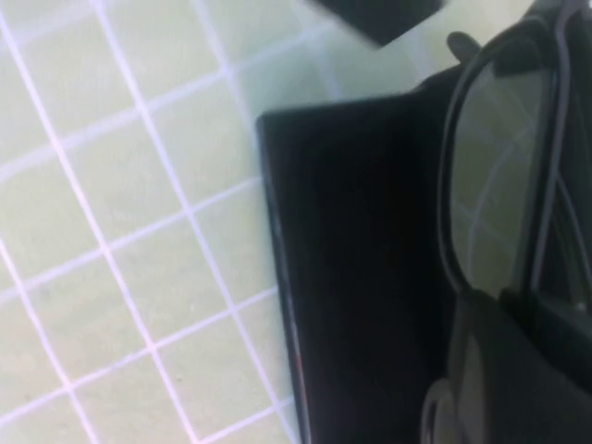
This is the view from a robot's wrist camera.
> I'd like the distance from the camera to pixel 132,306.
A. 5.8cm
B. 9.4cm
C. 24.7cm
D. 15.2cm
C.
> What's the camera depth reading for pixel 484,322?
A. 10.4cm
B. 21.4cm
A.
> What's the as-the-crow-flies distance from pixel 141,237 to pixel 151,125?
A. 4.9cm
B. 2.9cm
A.
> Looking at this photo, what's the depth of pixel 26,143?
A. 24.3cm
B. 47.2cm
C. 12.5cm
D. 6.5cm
A.
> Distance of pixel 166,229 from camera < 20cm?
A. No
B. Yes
A.
